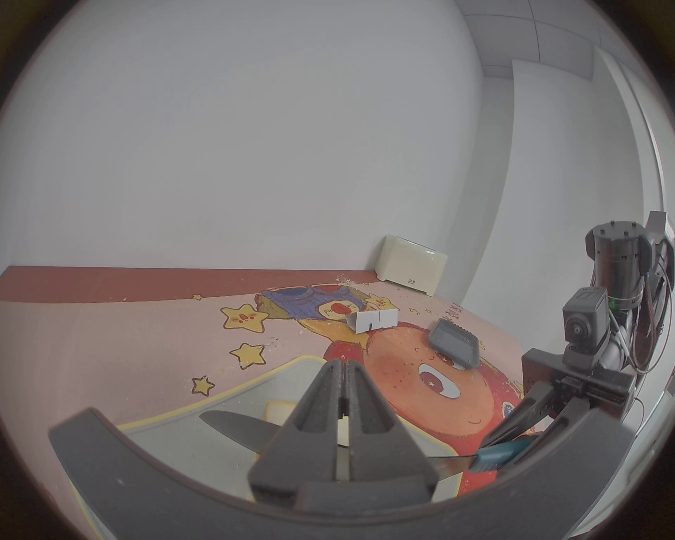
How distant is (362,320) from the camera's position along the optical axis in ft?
0.890

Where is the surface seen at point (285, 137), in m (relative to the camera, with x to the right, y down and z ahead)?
(-0.101, -0.255, 0.302)

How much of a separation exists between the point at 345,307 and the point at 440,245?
38.74 inches

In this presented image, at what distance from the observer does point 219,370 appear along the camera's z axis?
13.6 centimetres

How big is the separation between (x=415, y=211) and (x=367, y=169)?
356 mm

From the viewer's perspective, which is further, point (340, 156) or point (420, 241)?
point (420, 241)

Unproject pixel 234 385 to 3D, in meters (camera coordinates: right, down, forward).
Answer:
(-0.089, 0.100, 0.128)

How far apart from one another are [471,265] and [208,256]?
4.334ft

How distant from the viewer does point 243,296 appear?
262 mm

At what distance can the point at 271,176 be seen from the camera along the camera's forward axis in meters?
0.319

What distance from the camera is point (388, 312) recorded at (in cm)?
31.6

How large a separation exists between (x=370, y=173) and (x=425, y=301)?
0.427m

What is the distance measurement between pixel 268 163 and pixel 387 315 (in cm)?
35.7

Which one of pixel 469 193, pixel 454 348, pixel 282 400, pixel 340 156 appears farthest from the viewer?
pixel 469 193

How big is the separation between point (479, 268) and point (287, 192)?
1.180 meters

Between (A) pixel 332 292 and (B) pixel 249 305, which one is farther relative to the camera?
(A) pixel 332 292

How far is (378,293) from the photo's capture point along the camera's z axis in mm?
488

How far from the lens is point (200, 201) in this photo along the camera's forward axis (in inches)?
9.85

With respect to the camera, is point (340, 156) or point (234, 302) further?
point (340, 156)

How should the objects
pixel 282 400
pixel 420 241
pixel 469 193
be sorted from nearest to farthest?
1. pixel 282 400
2. pixel 420 241
3. pixel 469 193

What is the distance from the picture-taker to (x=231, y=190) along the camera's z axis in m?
0.279

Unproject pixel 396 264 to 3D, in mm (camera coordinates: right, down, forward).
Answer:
(197, -15, 604)

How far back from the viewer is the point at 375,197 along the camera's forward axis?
548 millimetres
